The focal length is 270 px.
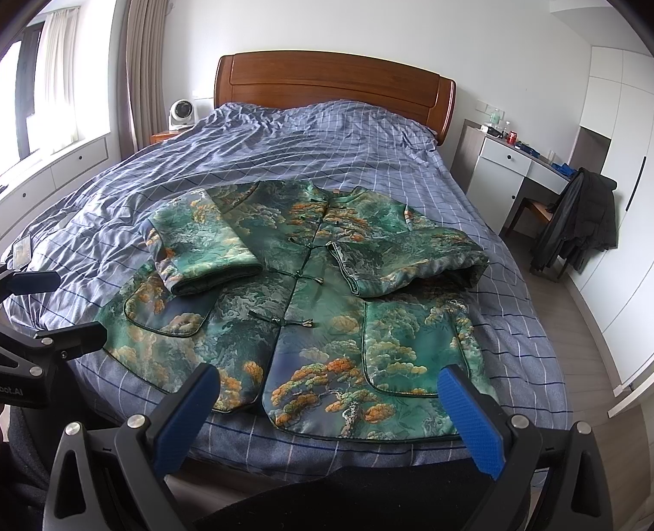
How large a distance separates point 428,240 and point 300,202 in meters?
0.302

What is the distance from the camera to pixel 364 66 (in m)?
1.509

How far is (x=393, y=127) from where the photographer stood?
1.439 m

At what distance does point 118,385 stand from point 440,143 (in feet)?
7.056

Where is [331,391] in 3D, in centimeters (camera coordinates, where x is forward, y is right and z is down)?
(26.7, 0.5, 13.7)

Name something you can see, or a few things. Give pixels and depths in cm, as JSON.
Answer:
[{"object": "headboard", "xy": [333, 81], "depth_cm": 159.4}]

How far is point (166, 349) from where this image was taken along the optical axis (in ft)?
0.919

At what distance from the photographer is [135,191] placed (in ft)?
1.943

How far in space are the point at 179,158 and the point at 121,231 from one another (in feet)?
1.755

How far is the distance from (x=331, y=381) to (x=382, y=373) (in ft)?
0.192

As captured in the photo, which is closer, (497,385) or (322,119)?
(497,385)

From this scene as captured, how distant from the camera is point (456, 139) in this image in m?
1.814

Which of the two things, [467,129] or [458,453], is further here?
[467,129]

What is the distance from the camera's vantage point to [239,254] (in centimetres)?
38.4

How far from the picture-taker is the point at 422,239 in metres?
0.498

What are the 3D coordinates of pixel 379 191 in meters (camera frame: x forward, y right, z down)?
(0.798, 0.161, -0.231)

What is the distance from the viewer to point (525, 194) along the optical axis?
1.682 meters

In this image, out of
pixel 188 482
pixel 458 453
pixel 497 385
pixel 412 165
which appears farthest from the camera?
pixel 412 165
